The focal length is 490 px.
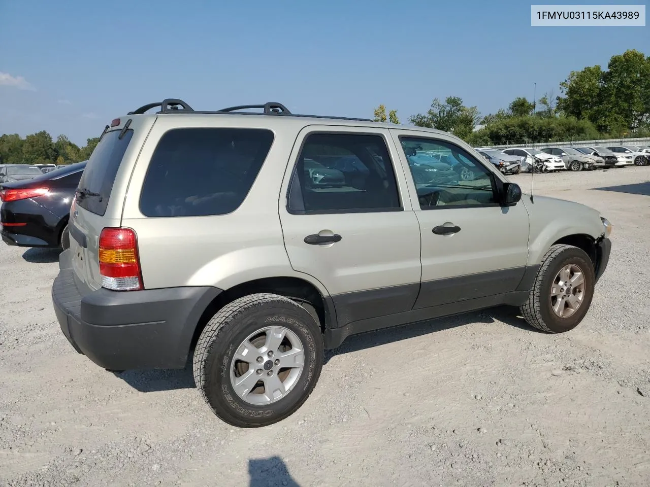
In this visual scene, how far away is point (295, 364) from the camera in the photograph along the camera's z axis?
3.11 m

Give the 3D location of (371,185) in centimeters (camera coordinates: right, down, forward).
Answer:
(33, -41, 348)

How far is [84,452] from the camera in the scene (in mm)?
2791

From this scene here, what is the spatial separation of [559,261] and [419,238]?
4.97 ft

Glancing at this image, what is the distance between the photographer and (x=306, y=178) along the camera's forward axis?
3.20 metres

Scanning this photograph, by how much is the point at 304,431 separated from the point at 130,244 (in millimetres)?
1505

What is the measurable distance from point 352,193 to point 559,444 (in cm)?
197

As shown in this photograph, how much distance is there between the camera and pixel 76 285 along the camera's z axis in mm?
3273

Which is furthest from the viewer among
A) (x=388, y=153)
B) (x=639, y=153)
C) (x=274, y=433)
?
(x=639, y=153)

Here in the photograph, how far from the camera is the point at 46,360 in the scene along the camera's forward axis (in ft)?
13.1

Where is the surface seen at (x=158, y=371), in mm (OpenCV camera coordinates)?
(-1269, 974, 3773)

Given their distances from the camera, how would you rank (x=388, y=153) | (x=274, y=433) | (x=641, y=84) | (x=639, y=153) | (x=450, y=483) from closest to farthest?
(x=450, y=483) → (x=274, y=433) → (x=388, y=153) → (x=639, y=153) → (x=641, y=84)

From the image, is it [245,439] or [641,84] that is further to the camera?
[641,84]

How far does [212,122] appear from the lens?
299cm

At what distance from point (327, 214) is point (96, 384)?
2.10 metres

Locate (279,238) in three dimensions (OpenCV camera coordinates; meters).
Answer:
(-0.27, -0.03, 2.99)

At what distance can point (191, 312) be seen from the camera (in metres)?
2.79

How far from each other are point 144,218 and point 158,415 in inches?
52.8

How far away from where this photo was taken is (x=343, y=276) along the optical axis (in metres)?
3.25

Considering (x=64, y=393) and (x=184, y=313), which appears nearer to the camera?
(x=184, y=313)

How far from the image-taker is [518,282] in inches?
162

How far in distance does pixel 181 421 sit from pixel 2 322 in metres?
2.83

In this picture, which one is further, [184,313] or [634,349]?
[634,349]
